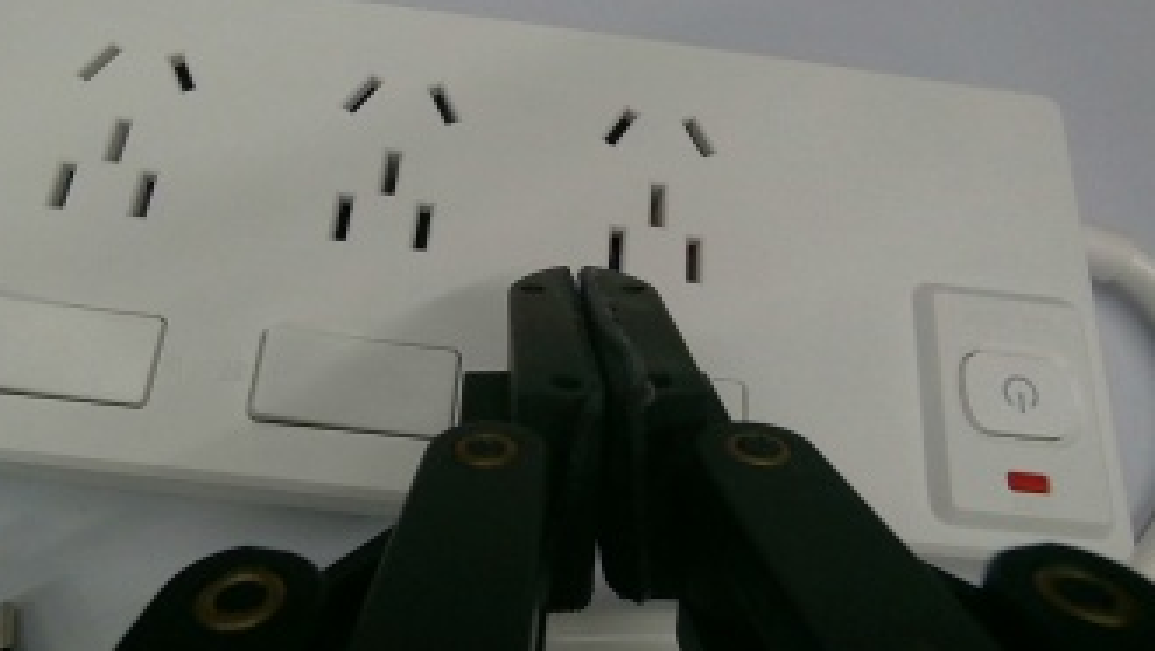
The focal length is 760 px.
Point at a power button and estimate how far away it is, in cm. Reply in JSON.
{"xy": [1023, 407], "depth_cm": 11.7}
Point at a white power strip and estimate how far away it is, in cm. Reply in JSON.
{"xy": [176, 204], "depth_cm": 11.9}
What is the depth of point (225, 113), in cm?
12.5
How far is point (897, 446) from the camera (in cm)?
11.6
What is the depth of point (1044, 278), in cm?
12.7
